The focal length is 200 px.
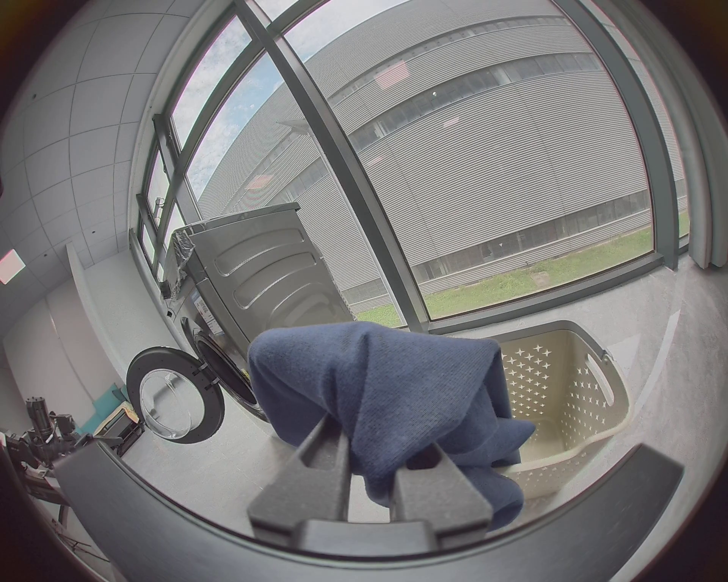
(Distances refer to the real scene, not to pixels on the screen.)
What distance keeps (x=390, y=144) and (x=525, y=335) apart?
0.87 m

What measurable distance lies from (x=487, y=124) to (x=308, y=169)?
853 millimetres

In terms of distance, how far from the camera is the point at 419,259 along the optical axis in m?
0.94

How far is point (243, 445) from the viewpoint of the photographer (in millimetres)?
785

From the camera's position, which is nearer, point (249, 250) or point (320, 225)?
point (249, 250)

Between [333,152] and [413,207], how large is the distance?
1.378 ft

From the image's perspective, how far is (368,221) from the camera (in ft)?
2.59

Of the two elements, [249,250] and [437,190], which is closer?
[249,250]

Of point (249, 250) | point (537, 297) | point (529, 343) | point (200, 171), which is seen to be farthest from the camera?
point (200, 171)

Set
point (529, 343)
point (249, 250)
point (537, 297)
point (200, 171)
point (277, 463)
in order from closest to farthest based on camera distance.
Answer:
1. point (529, 343)
2. point (249, 250)
3. point (277, 463)
4. point (537, 297)
5. point (200, 171)

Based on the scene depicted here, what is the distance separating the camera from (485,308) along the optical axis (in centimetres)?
90.1

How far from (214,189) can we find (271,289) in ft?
4.72

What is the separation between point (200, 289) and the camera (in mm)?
318

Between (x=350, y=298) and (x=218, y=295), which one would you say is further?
(x=350, y=298)

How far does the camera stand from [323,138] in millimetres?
685

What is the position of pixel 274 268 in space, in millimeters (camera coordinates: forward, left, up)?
(480, 232, 56)

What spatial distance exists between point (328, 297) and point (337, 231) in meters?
0.51

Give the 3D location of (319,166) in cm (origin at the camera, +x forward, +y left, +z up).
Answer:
(87.2, 22.5, 61.6)

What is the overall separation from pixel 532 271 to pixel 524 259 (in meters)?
0.07

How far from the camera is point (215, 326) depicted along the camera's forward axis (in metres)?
0.35

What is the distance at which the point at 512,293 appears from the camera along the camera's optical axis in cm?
83.3

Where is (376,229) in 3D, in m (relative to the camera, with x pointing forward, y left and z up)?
(0.792, -0.048, 0.250)

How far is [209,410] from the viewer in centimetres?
59.7
